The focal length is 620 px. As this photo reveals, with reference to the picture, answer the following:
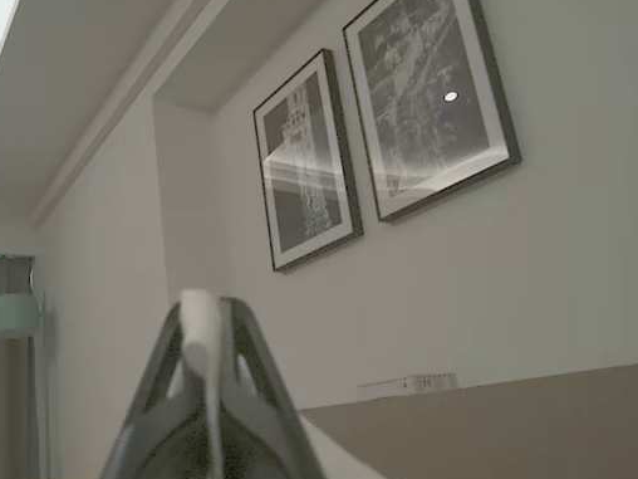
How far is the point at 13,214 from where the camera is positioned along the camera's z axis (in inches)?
150.18

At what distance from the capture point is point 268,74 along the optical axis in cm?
231.3

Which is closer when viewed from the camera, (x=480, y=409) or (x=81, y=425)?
(x=480, y=409)

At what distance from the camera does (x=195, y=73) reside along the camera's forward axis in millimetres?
2345

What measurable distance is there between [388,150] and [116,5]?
1.22 metres

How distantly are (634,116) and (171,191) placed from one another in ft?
5.14

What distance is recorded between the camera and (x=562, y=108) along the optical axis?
1.44 meters

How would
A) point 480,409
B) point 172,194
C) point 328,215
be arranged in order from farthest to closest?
point 172,194, point 328,215, point 480,409

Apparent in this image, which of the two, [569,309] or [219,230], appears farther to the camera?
[219,230]

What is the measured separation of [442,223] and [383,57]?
515 millimetres

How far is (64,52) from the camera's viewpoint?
2.41 metres

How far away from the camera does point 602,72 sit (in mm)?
1382

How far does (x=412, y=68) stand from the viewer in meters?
1.71

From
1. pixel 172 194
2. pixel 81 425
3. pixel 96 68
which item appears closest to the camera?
pixel 172 194

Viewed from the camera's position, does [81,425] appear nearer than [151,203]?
No

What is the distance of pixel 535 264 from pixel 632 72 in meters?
0.43

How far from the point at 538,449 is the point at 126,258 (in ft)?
6.22

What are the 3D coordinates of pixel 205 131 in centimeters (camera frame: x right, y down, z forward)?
(-47.5, -45.4, 255.3)

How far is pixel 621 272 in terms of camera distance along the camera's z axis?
131.4 centimetres

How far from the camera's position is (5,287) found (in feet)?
12.13

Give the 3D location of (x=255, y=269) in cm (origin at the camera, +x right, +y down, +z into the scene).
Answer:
(-23.5, 11.1, 226.4)

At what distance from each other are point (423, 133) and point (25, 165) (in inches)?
97.22

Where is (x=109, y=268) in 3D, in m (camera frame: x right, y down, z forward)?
(-0.945, 0.130, 2.680)
